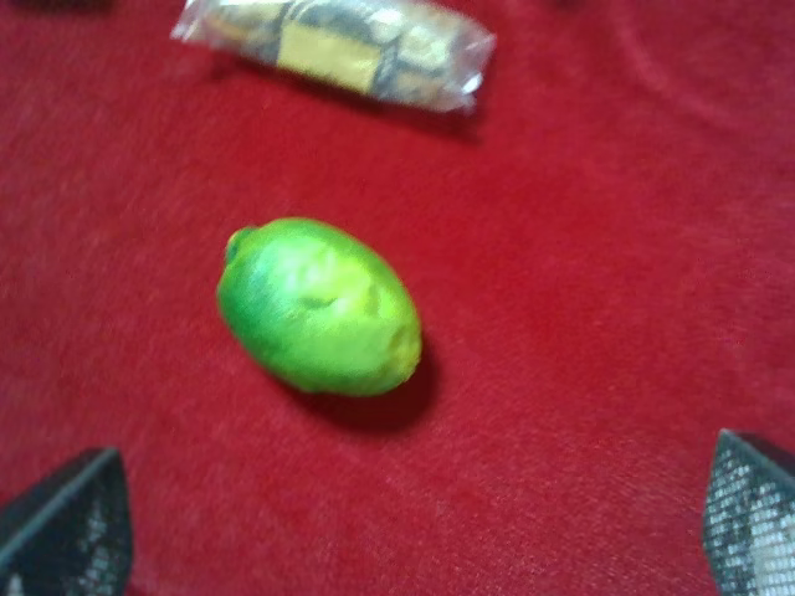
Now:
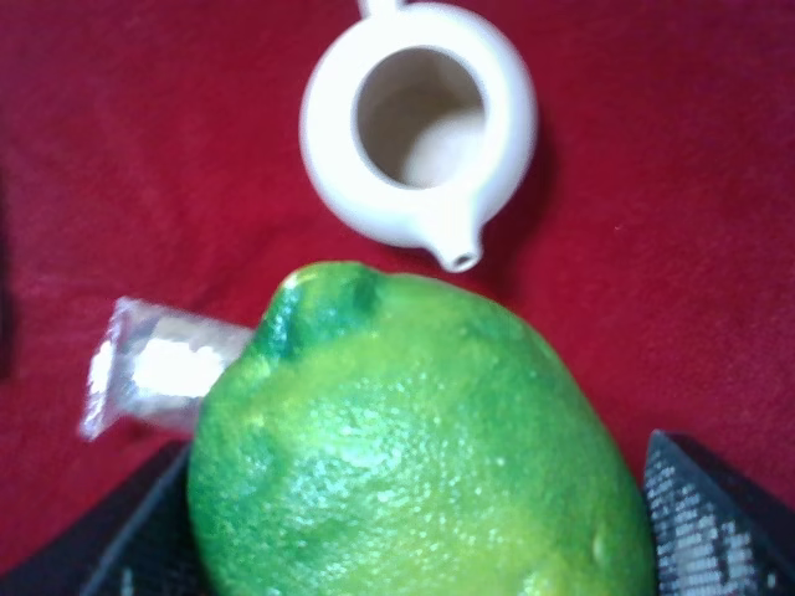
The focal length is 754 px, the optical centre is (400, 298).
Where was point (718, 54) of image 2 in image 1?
out of view
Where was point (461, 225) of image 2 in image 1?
out of view
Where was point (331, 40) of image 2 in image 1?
out of view
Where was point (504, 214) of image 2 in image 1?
out of view
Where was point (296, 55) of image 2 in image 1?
out of view
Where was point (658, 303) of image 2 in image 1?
[699, 21]
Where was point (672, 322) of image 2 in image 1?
[711, 38]
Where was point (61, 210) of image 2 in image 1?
out of view
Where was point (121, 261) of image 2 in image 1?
out of view
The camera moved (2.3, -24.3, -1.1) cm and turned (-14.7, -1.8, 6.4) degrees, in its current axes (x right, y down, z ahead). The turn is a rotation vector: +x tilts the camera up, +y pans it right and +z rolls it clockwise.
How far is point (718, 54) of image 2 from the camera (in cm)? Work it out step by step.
In image 1: out of view, so can't triangulate
Depth: about 32.3 cm
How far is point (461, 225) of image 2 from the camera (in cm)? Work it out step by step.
In image 1: out of view, so can't triangulate
Depth: about 26.8 cm
